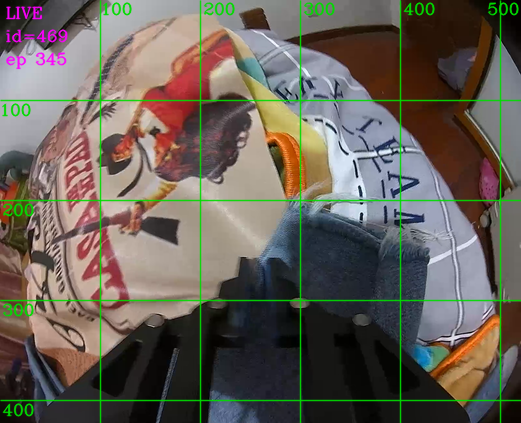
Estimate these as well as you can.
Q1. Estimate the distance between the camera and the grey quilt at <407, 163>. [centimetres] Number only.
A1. 12.9

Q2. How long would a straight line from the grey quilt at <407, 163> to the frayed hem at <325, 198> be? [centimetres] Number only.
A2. 8.7

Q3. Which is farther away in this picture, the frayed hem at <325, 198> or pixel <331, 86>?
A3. pixel <331, 86>

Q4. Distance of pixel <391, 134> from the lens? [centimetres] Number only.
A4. 14.0

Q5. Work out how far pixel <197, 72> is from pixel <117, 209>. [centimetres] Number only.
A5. 14.6

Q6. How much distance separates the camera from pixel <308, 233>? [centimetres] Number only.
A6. 12.7

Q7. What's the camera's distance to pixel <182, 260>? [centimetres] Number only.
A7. 13.2

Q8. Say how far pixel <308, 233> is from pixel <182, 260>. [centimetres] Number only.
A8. 8.8

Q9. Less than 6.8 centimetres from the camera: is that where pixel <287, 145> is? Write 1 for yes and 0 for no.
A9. 0

